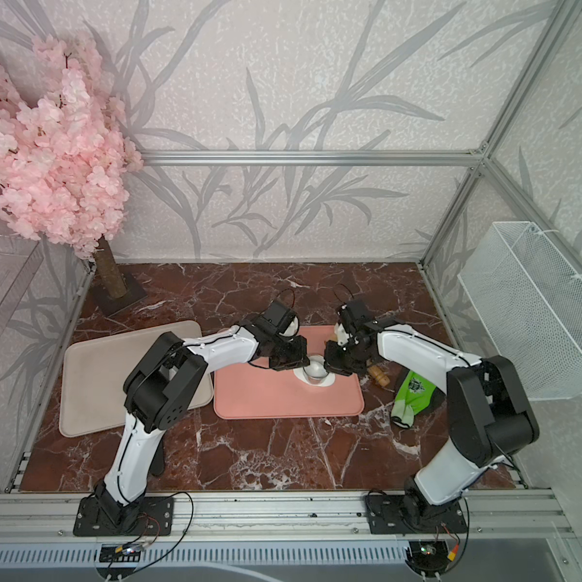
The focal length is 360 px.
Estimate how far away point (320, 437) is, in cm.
86.0
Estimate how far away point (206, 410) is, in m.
0.90
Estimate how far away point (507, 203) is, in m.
0.86
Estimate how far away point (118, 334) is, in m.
1.05
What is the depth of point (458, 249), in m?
1.11
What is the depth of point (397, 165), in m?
1.01
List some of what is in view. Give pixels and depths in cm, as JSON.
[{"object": "white wire mesh basket", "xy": [563, 344], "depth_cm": 60.9}, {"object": "pink cherry blossom tree", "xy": [57, 164], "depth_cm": 70.0}]
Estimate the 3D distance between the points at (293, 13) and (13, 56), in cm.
61.7
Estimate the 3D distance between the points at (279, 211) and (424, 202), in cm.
44.6
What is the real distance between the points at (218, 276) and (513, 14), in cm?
94.3
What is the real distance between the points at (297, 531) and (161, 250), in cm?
90.7
